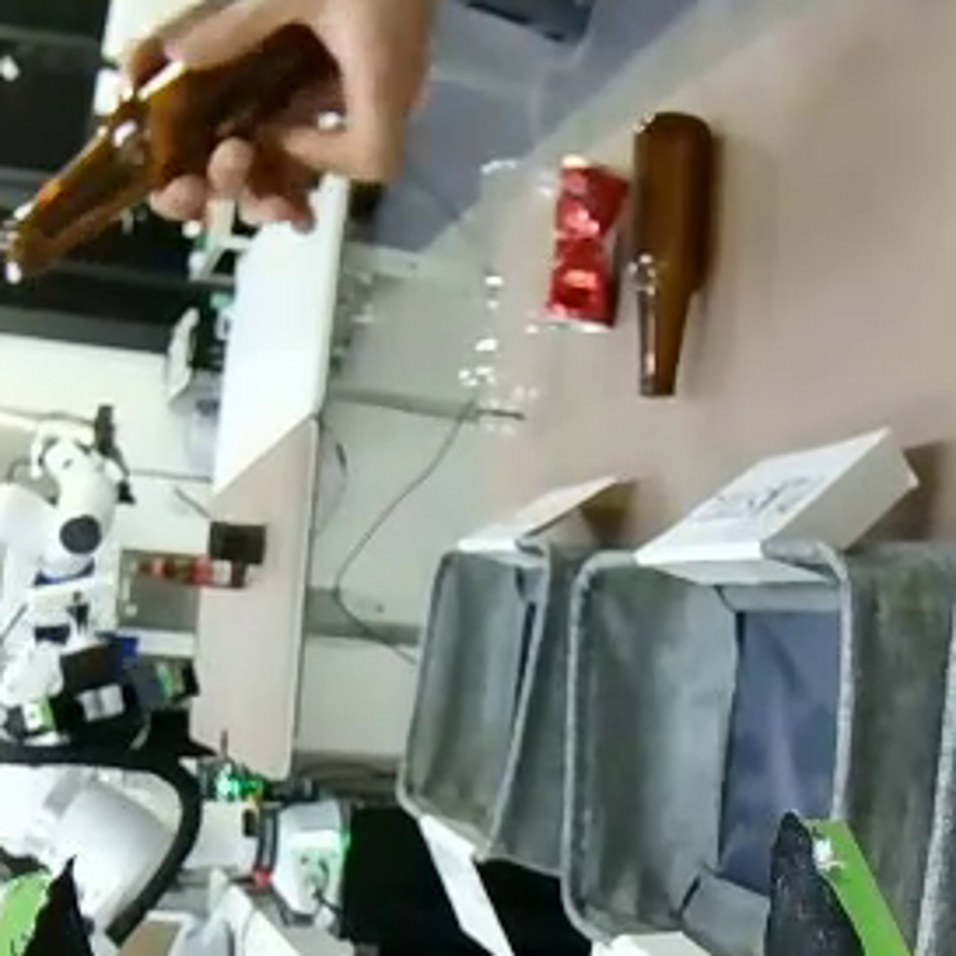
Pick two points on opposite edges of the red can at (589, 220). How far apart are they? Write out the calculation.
Physical size ≈ 10.7 cm
Edges: (579, 322), (595, 165)
Size in the image = √((595 − 579)² + (322 − 165)²) = 158 px
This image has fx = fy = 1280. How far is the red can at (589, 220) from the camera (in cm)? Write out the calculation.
Depth = focal length × physical size ÷ size in the image = 1280 × 10.7 ÷ 158 = 86.7 cm
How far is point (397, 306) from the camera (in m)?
2.18
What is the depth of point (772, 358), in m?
0.67
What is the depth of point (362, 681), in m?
2.28
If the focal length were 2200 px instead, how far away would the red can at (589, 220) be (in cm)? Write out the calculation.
Depth = focal length × physical size ÷ size in the image = 2200 × 10.7 ÷ 158 = 149.0 cm
